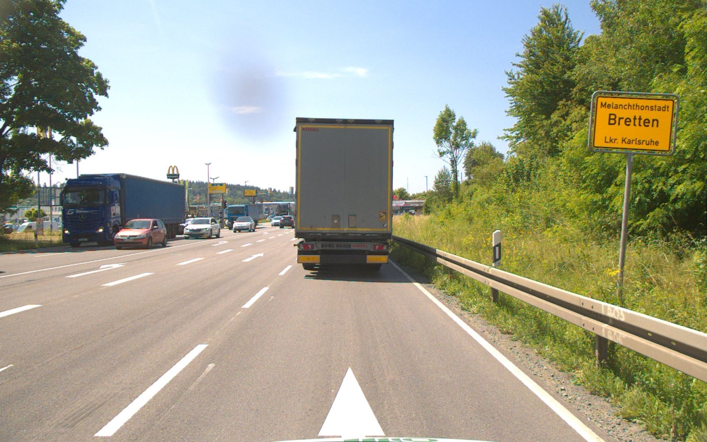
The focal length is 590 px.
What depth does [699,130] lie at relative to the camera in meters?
9.37

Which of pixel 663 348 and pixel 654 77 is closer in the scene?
pixel 663 348

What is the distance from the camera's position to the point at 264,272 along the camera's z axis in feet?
55.1

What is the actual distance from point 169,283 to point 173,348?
7.47 metres

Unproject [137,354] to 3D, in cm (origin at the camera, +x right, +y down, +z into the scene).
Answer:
(-248, 146, 666)

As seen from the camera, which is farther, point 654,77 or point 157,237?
point 157,237

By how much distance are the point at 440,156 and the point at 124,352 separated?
4352 centimetres

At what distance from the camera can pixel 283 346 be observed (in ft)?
23.7

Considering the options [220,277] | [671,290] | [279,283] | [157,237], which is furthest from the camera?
[157,237]

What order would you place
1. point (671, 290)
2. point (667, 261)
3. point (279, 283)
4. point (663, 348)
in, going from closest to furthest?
1. point (663, 348)
2. point (671, 290)
3. point (667, 261)
4. point (279, 283)

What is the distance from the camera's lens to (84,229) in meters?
33.1

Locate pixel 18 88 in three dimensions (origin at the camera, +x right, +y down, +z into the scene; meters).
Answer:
(-21.78, -7.87, 37.99)

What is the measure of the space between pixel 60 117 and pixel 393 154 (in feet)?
89.9

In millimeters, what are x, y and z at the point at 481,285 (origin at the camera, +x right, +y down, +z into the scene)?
(2376, 1272, 11610)

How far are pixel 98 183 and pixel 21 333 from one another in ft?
90.7

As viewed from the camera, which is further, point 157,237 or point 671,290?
point 157,237

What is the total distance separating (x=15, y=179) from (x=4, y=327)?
3192cm

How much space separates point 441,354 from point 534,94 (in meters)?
32.7

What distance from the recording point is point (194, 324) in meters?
8.59

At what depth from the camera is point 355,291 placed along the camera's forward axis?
12625mm

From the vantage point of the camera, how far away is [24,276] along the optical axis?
1573cm

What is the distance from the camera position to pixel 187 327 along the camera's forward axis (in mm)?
8334

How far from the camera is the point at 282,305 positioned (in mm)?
10656
